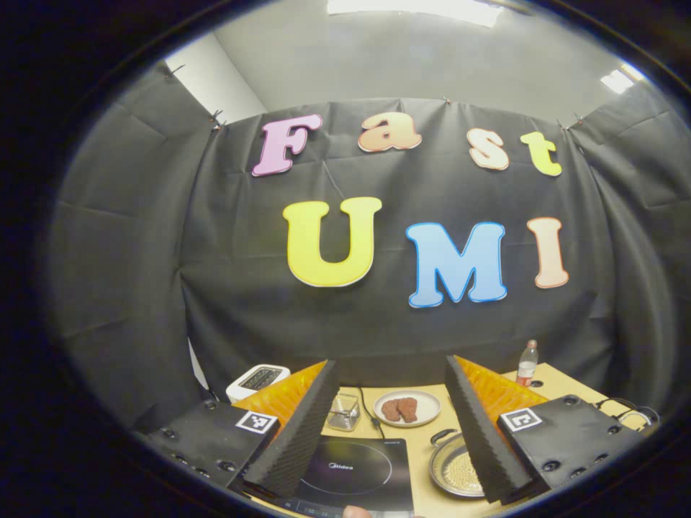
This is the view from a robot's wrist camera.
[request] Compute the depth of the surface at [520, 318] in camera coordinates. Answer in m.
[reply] Roughly 0.666 m.
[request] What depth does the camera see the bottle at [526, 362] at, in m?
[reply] Looks like 0.495 m.
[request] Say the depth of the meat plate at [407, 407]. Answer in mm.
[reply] It's roughly 576 mm from the lens.
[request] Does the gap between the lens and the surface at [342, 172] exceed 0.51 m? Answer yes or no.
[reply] yes
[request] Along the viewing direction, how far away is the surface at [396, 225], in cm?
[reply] It's about 79.4 cm away.
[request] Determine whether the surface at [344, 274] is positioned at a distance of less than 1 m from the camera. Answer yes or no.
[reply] yes
